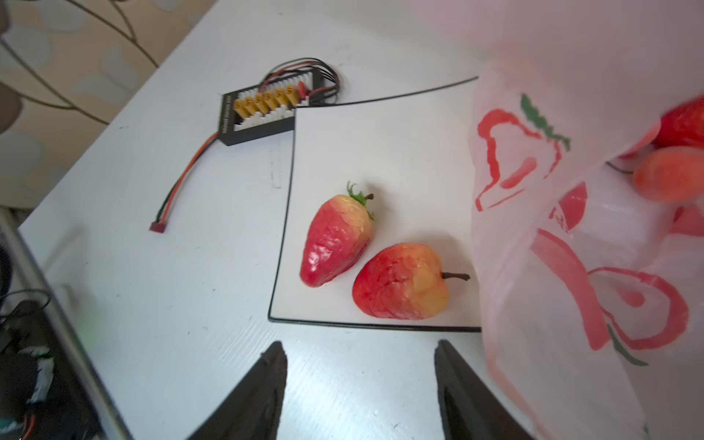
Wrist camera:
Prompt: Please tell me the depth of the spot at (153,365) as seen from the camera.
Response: The camera is 0.248 m from the spot at (153,365).

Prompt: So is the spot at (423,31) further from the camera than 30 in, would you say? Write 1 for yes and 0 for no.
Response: 0

